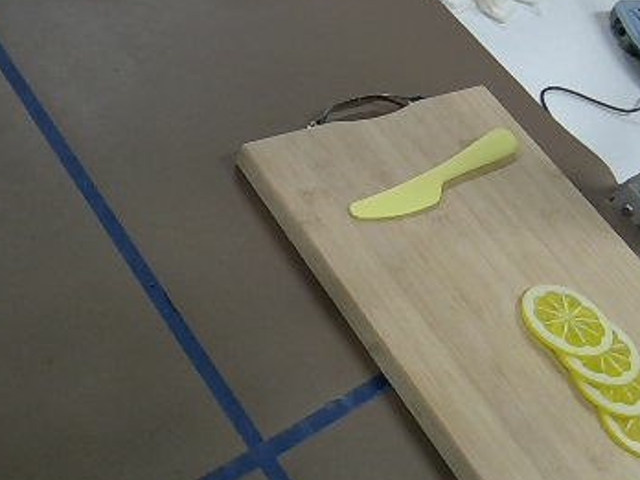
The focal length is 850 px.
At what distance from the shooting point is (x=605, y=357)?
1.711 ft

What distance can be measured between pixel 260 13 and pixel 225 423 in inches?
13.71

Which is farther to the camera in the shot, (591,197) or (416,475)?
(591,197)

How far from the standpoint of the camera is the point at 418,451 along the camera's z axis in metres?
0.46

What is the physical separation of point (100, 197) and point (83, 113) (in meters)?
0.07

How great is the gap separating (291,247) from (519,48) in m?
0.56

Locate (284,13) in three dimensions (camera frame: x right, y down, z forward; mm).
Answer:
(-28, -177, 664)

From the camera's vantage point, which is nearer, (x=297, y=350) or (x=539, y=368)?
(x=297, y=350)

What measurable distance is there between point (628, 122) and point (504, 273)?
0.49 m

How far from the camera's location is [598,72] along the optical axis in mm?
1002

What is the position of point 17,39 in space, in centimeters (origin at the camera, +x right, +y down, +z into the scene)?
(-19.3, -12.8, 53.9)

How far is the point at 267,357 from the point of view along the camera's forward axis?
46.4 centimetres

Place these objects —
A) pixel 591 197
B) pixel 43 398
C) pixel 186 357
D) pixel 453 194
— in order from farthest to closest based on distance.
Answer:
pixel 591 197
pixel 453 194
pixel 186 357
pixel 43 398

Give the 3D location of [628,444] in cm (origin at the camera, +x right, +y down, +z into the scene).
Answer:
(17.8, 11.8, 49.5)

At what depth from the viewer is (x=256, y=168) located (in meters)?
0.53

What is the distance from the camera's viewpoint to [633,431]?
50.2 centimetres

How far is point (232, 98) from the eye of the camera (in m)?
0.58

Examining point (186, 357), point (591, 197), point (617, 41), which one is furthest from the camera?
point (617, 41)

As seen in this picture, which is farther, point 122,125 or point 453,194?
point 453,194

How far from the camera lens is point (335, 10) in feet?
2.27

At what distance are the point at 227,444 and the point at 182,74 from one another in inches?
10.59

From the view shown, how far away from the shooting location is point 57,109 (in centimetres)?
51.6

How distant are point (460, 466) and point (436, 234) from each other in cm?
15.4
